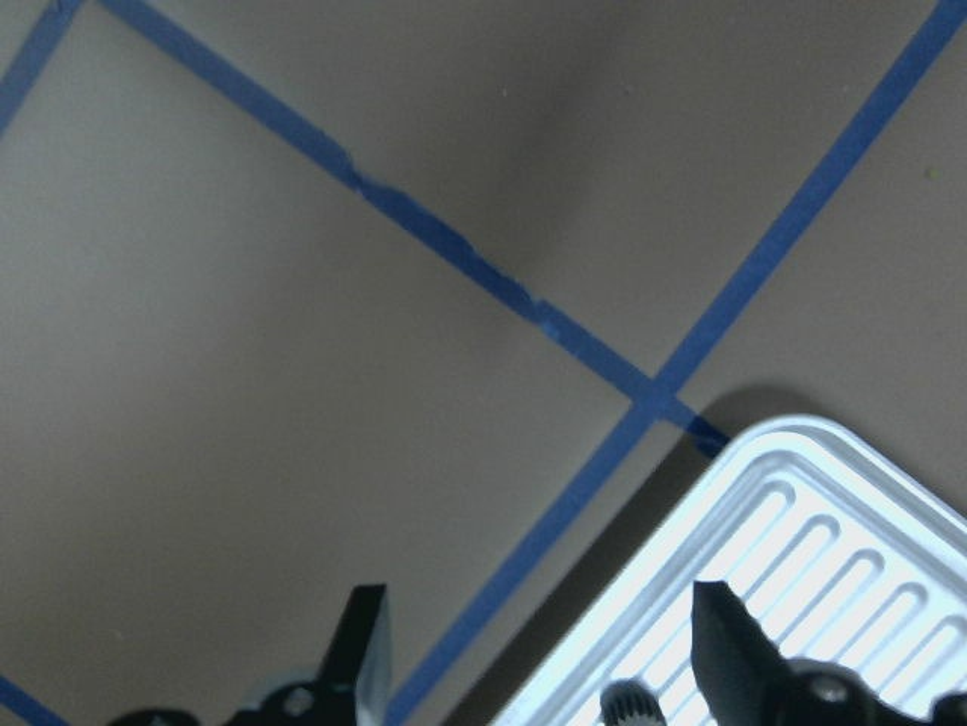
Question: In this wrist-cam shot, is the ribbed metal tray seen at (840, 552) on the left or the right side of the fingers?
Answer: Right.

Question: Forward gap along the gripper's pointing direction between gripper tips and the ribbed metal tray, in millimeters?
Answer: About 83 mm.

